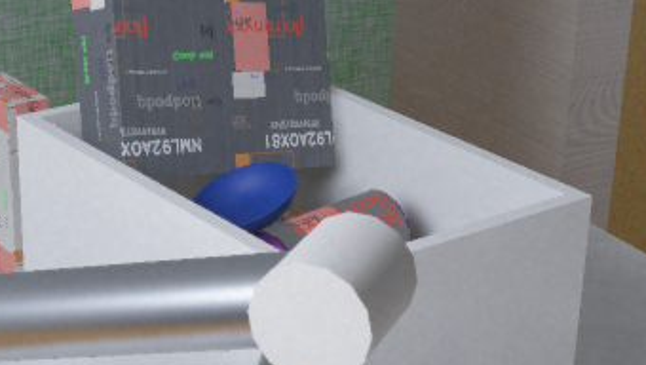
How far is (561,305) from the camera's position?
4.017ft

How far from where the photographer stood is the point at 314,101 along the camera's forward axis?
1385 millimetres

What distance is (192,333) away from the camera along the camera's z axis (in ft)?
2.454

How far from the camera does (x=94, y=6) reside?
1.286 metres

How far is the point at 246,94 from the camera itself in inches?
52.79

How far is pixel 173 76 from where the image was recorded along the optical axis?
1.298 m

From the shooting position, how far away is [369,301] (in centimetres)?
70.3

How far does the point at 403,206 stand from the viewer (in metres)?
1.358
